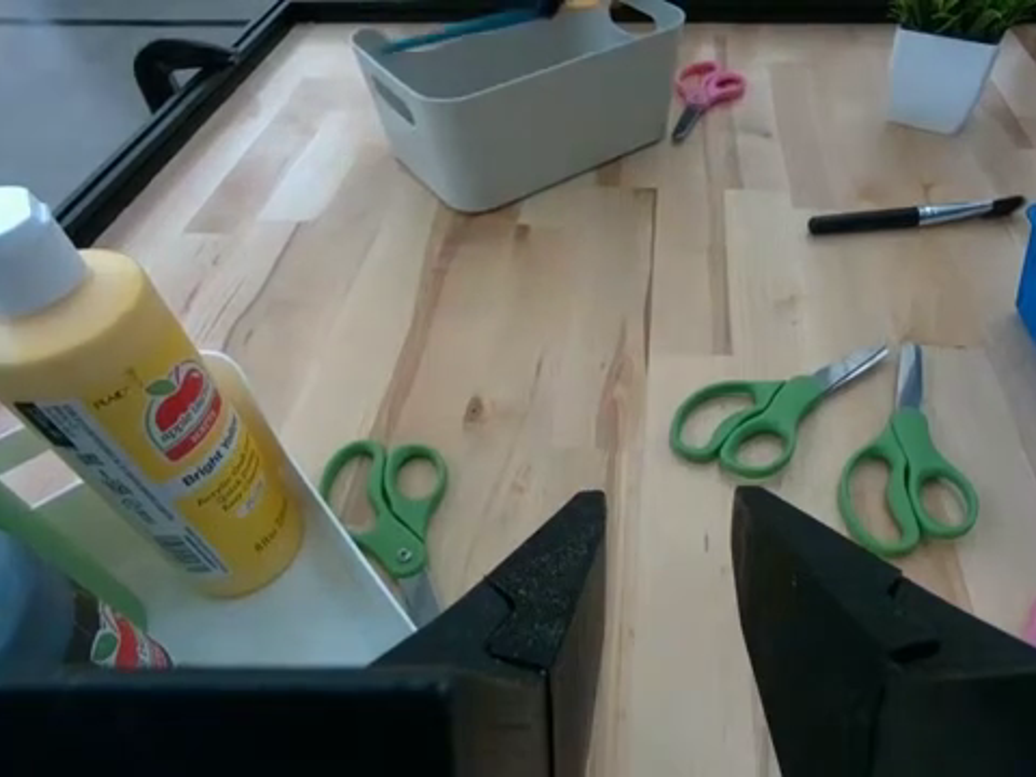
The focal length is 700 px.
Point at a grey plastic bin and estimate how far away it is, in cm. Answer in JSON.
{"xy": [516, 104], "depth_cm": 40.7}
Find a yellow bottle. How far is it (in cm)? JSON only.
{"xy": [70, 342], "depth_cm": 18.0}
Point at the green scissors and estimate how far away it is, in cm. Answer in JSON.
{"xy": [905, 450], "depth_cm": 31.2}
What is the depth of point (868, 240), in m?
0.42
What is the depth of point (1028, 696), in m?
0.04
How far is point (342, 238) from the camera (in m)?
0.44
